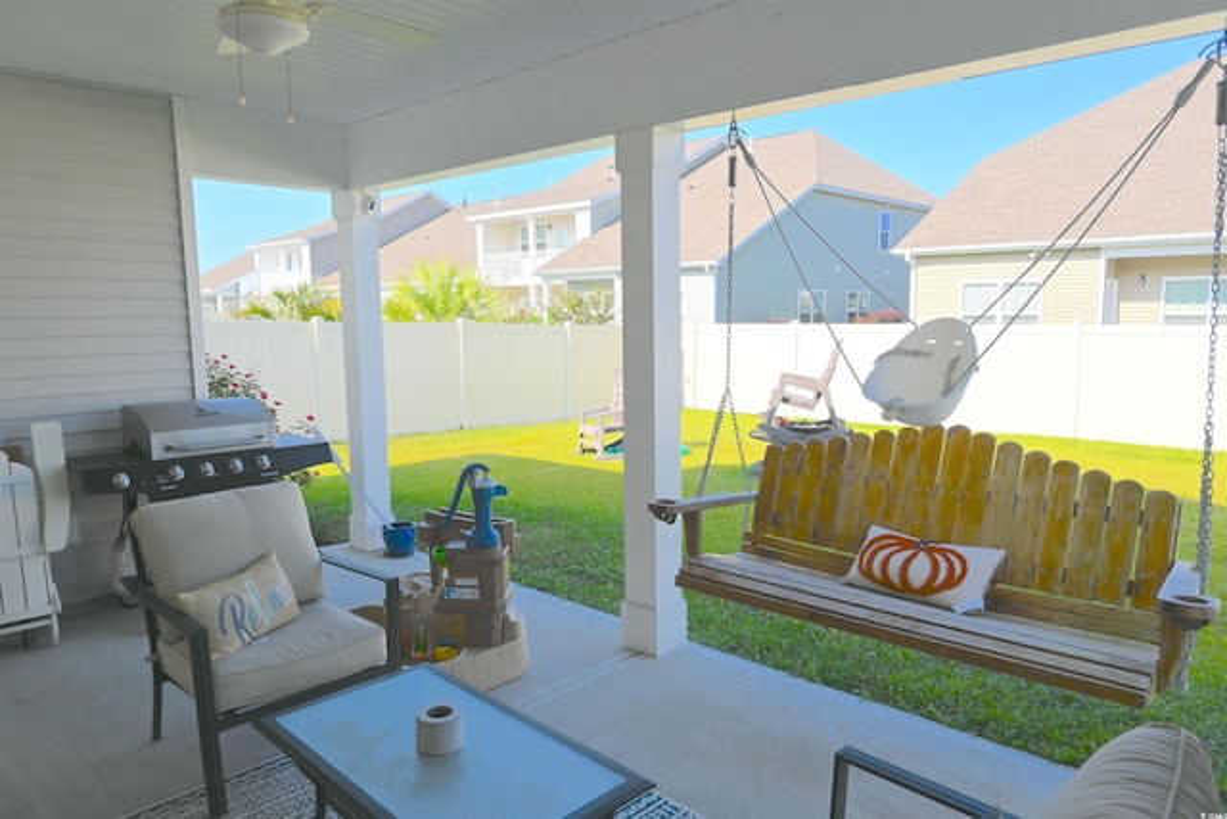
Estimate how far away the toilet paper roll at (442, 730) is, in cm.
183.4
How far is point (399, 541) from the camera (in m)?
4.91
